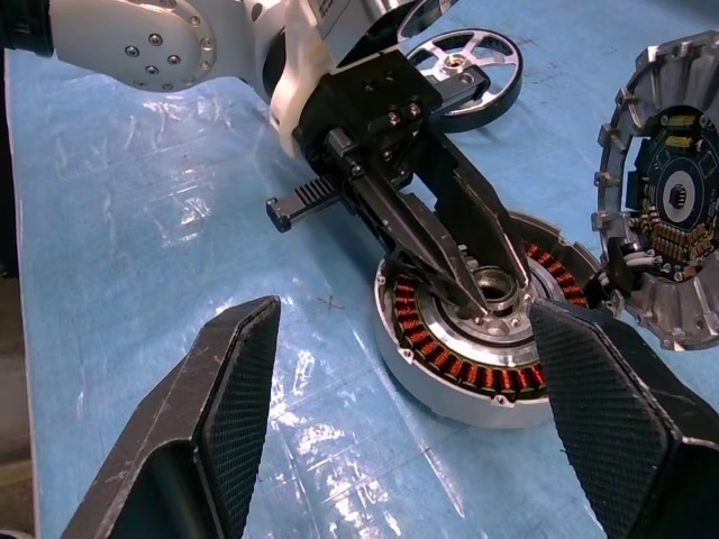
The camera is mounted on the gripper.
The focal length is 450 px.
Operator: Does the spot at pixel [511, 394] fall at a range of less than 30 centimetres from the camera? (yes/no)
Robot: Yes
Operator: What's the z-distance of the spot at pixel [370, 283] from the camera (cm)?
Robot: ~21.6 centimetres
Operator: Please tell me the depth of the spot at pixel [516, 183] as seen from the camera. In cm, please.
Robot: ~26.9 centimetres
